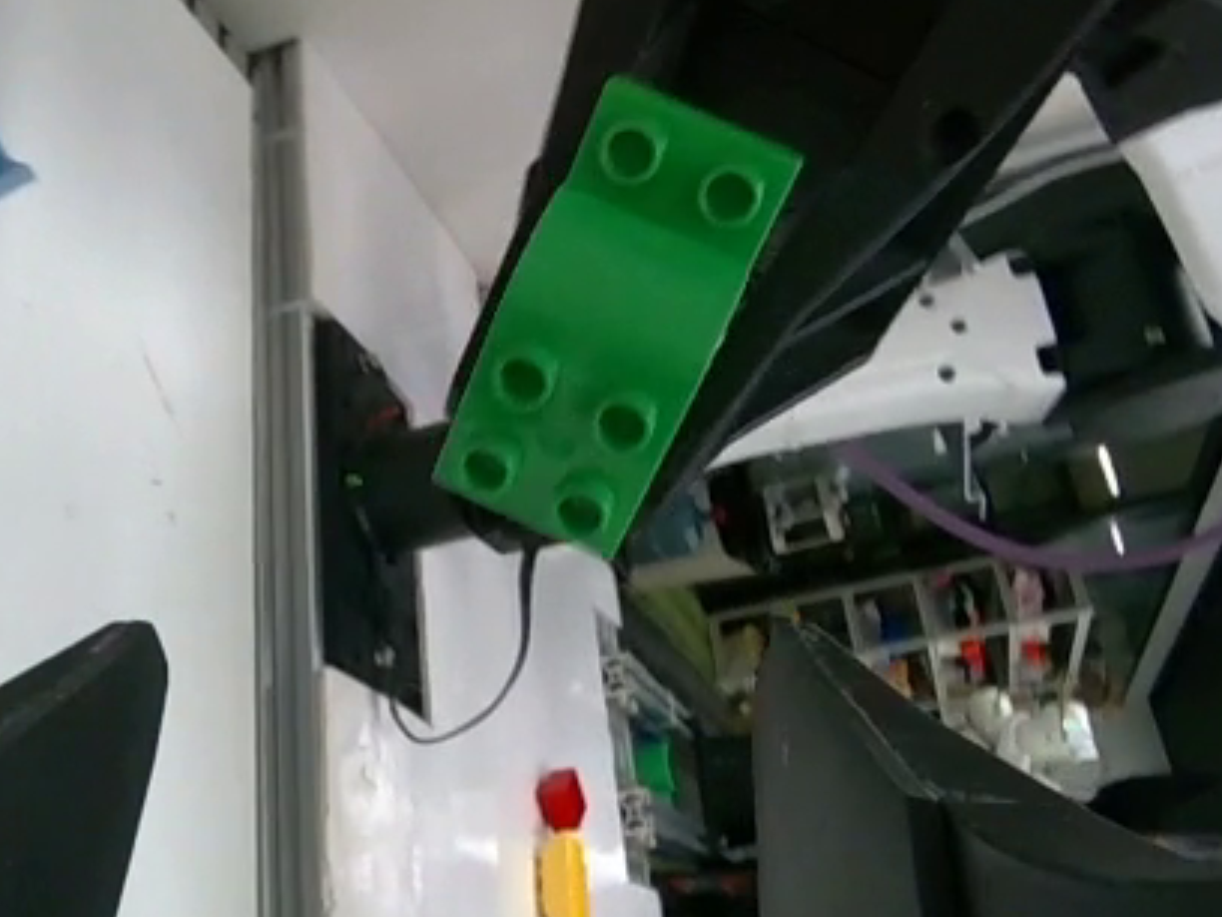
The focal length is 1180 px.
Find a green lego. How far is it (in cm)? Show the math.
Pixel: (621, 298)
Edges: (516, 519), (707, 115)
Span in the image = √((707 - 516)² + (519 - 115)²) = 447 px
Real span ≈ 6.7 cm
Depth = focal length × real span / span in the image = 1180 × 6.7 / 447 = 17.7 cm
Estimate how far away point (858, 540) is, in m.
5.312
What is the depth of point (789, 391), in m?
0.236
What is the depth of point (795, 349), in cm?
23.2
